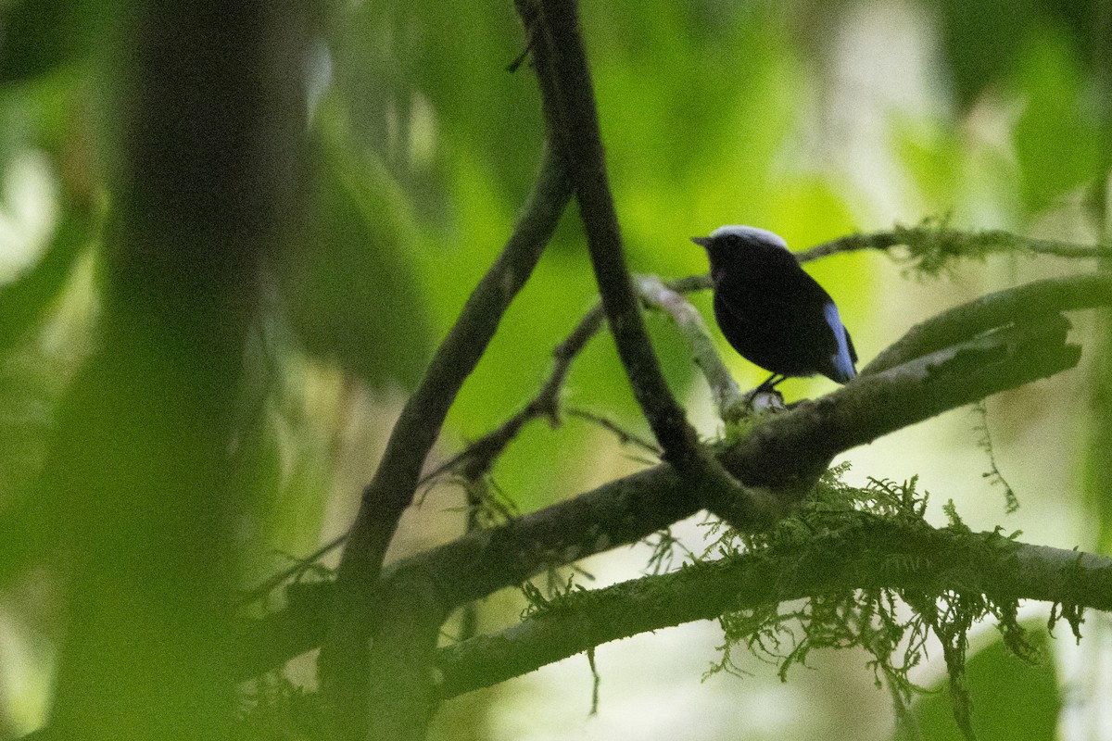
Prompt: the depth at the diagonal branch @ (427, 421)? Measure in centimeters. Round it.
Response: Approximately 66 centimeters.

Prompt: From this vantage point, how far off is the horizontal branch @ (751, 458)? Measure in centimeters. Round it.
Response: Approximately 68 centimeters.

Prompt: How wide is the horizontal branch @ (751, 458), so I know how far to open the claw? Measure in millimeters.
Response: Approximately 25 millimeters.

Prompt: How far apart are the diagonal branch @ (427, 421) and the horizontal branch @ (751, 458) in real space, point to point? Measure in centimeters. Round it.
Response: Approximately 14 centimeters.

